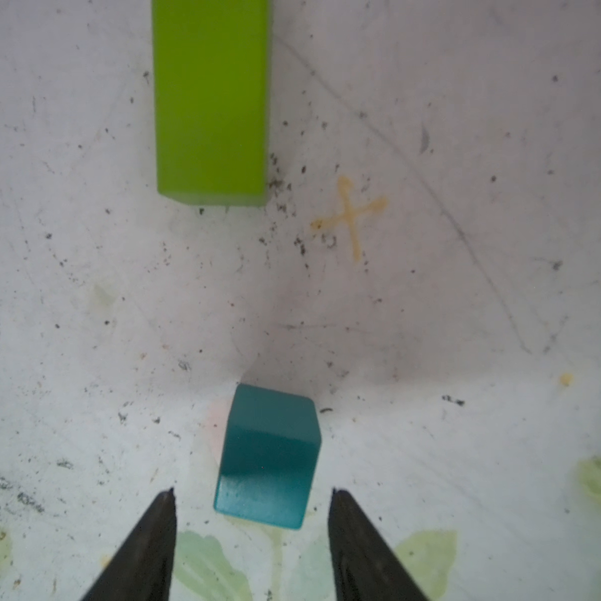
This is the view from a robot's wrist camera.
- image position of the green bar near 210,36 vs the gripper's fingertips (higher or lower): higher
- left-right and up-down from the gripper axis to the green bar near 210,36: left: 0.9 cm / up: 10.8 cm
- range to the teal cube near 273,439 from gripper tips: 1.9 cm
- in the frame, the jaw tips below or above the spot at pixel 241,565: above
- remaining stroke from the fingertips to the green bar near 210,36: 4.1 cm
